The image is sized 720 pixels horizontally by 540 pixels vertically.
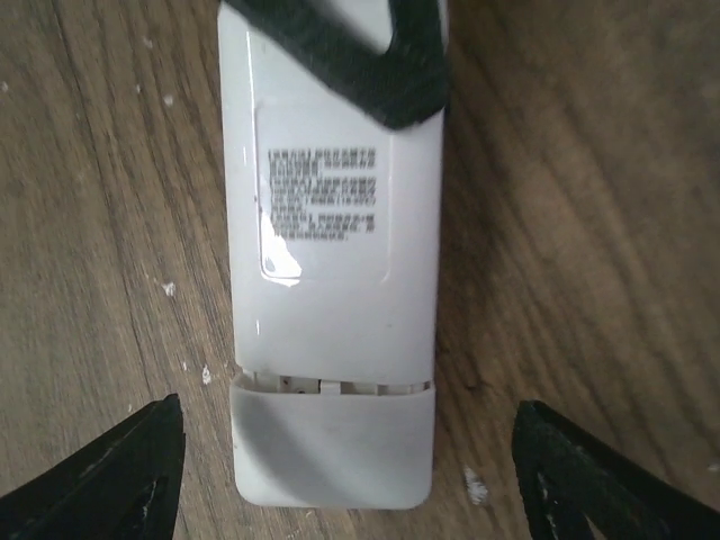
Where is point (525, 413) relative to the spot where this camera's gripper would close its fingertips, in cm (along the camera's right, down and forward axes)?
(3.6, -0.2, 0.2)

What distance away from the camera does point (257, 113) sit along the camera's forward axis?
102 mm

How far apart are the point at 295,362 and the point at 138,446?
3.9 cm

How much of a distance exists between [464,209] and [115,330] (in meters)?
0.126

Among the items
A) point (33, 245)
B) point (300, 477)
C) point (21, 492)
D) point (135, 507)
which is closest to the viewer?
point (21, 492)

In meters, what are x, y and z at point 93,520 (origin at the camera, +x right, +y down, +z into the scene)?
(-0.045, 0.042, 0.074)

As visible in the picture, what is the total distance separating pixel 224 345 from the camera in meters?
0.145

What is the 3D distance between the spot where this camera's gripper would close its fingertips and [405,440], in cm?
2.2

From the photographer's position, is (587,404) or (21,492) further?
(587,404)

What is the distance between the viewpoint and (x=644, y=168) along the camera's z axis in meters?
0.129

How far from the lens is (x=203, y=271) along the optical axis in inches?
5.88

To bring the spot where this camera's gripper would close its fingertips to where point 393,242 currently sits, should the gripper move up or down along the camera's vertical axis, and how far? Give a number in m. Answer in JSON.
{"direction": "up", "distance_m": 0.041}

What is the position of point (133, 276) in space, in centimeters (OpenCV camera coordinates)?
(-7.9, 0.2, 15.4)

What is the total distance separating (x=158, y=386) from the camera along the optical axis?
14.8 cm

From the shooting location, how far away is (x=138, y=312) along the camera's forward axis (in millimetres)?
152

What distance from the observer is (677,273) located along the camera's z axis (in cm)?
12.4

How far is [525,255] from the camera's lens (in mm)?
132

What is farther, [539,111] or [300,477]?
[539,111]

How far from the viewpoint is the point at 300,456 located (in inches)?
4.48

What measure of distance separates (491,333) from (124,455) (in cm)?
9.9

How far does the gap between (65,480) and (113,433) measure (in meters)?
0.014

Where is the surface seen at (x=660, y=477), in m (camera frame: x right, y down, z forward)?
(0.084, 0.057, 0.120)

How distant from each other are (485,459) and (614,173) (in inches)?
3.67

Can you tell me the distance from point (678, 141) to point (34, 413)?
230 millimetres

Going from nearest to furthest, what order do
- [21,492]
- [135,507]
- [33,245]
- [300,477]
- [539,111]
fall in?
[21,492] < [135,507] < [300,477] < [539,111] < [33,245]

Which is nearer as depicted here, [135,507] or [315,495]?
[135,507]

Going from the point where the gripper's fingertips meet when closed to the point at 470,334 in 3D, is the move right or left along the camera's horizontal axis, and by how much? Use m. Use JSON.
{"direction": "right", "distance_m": 0.032}
